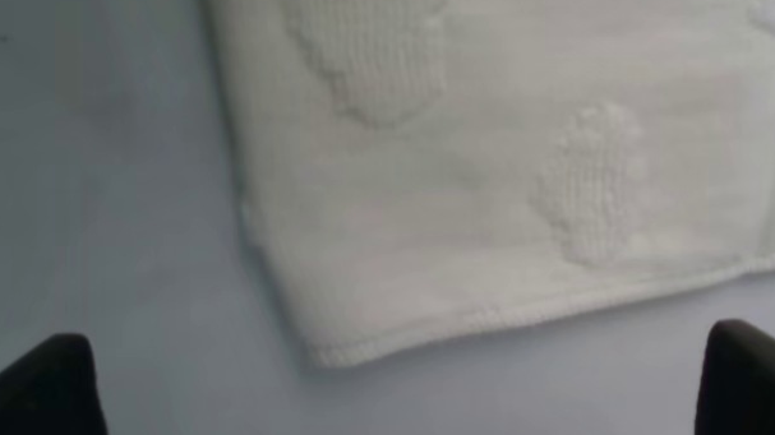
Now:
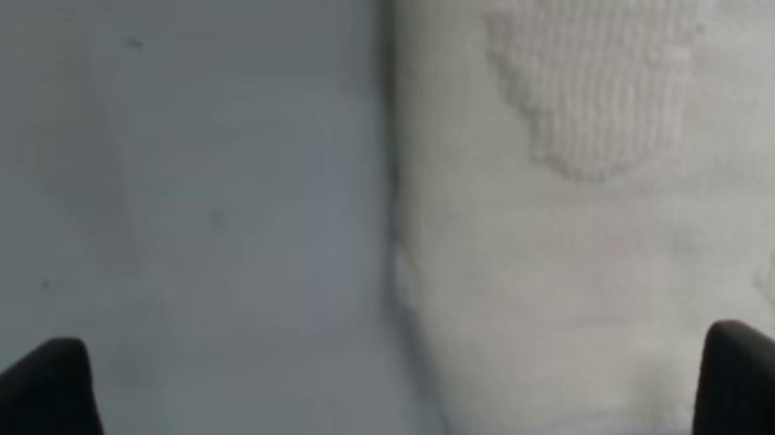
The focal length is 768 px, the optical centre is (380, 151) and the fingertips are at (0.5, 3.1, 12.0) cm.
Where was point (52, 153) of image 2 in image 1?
out of view
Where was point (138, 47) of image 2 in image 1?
[8, 43]
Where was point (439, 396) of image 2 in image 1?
[292, 317]
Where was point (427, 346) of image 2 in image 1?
[276, 277]
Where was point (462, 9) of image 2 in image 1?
out of view
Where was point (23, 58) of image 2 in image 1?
out of view
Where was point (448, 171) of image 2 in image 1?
[271, 128]
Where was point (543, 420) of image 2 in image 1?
[378, 330]
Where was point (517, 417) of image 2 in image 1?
[357, 329]
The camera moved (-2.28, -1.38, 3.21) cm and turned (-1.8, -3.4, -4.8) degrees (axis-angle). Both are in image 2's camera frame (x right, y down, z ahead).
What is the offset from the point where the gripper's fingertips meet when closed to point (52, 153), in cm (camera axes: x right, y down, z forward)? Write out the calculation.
In image 1: out of view, so can't triangulate
Depth: about 12.4 cm
Right of the camera = (x - centre x) * depth / focal length = (52 - 380) * 12.4 / 768 = -5.3 cm
Down from the camera = (y - centre y) * depth / focal length = (153 - 151) * 12.4 / 768 = 0.0 cm
Offset = (right, down, depth) - fingertips = (-5.3, 0.0, 12.4) - (0.5, 3.1, 12.0) = (-5.8, -3.1, 0.4) cm
Between the fingers? no
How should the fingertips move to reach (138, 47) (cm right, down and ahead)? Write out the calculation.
In image 1: (8, 43)
Lens distortion: small
With the camera's turn undone = (8, 43) rotated by (1.8, 3.4, 4.8) degrees = (72, -7)
Parallax in x = 72 - 138 = -66 px
Pixels from centre = 72 - 380 = -308 px
Depth = (focal length * move right - pixels from centre * move ahead) / parallax = (768 * (-2.28) - (-308) * 3.21) / (-66) = (-1751.04 - (-988.68)) / (-66) = -762.36 / (-66) = 11.6 cm
Right of the camera = (x - centre x) * depth / focal length = (138 - 380) * 11.6 / 768 = -3.7 cm
Down from the camera = (y - centre y) * depth / focal length = (47 - 151) * 11.6 / 768 = -1.6 cm
Offset = (right, down, depth) - fingertips = (-3.7, -1.6, 11.6) - (0.5, 3.1, 12.0) = (-4.2, -4.7, -0.4) cm
Between the fingers? no
